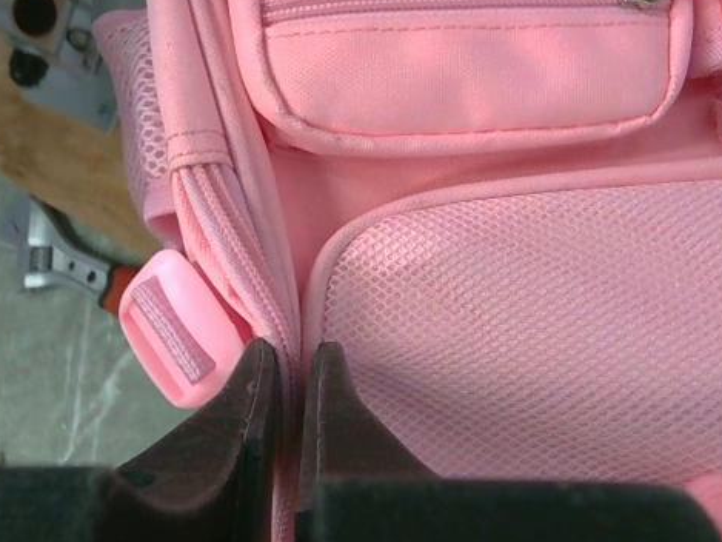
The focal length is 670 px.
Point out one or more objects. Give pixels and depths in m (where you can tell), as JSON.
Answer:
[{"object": "pink buckle", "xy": [176, 330], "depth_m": 0.148}, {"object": "mesh panel", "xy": [645, 351]}]

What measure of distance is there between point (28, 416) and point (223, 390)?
0.388 meters

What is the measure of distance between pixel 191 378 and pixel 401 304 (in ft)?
0.161

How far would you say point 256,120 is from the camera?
0.151 m

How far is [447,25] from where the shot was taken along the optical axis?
0.157m

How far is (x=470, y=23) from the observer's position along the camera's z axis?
0.516ft

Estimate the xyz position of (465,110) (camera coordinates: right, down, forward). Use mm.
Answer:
(24, -38, 158)

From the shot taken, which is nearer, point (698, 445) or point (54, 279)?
point (698, 445)

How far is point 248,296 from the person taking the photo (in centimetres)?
13.8

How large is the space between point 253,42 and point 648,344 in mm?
108

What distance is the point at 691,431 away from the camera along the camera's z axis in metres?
0.138

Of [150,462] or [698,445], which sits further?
[698,445]

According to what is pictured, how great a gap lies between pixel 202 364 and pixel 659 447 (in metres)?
0.097

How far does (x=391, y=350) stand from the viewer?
0.475ft

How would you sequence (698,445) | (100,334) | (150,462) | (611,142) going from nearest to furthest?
(150,462)
(698,445)
(611,142)
(100,334)

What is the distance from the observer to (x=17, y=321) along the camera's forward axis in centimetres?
44.8

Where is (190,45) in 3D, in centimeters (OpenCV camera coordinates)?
(-3.9, -5.1, 14.8)

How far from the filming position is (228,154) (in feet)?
0.474
